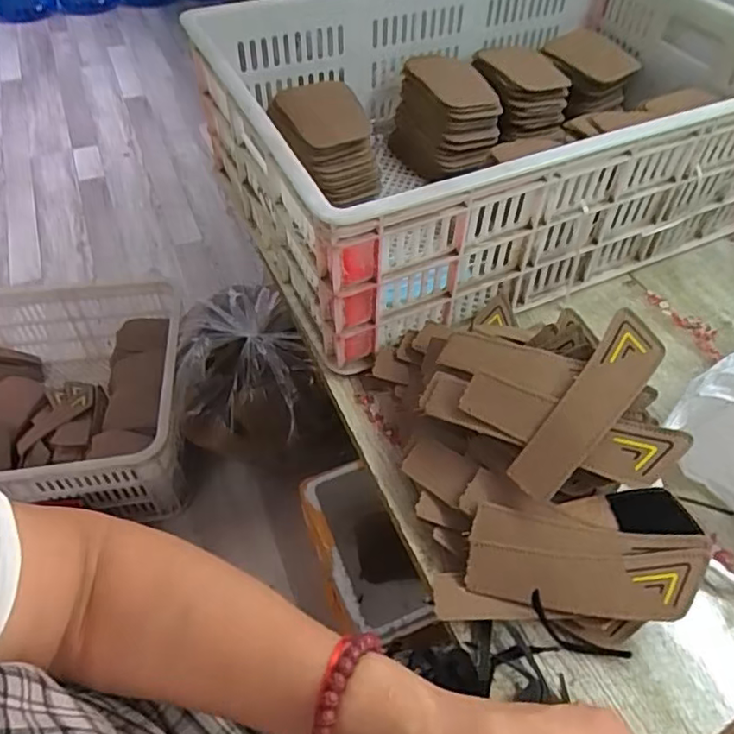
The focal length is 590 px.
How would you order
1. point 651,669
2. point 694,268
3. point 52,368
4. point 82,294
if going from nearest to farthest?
point 651,669 → point 694,268 → point 82,294 → point 52,368

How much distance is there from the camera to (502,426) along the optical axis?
17.41 inches

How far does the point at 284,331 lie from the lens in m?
1.020

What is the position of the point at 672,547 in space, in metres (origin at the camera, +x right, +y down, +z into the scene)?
(0.205, 0.121, 0.396)

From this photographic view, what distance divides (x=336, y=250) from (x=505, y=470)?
0.206 meters

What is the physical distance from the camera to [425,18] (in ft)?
2.599

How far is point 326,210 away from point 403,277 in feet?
0.353

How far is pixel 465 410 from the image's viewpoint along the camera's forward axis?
45.9cm

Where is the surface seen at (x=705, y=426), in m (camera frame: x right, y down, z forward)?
(0.302, 0.053, 0.527)

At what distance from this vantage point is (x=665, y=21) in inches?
30.86

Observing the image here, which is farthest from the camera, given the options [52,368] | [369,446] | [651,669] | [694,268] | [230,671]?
[52,368]

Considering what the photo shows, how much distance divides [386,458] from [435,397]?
75 millimetres

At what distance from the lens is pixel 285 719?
27.5cm

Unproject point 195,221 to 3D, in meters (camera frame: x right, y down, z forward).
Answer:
(-0.536, -0.456, 1.871)

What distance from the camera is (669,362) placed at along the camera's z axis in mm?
594

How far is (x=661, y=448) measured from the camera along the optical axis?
40.7 cm

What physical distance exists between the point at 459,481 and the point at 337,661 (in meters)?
0.207

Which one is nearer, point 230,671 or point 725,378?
point 230,671

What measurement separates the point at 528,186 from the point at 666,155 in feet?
0.551

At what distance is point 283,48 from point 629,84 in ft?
1.602

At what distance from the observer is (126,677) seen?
291 millimetres

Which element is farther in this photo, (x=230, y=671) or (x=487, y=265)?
(x=487, y=265)

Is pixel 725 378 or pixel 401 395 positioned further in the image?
pixel 401 395
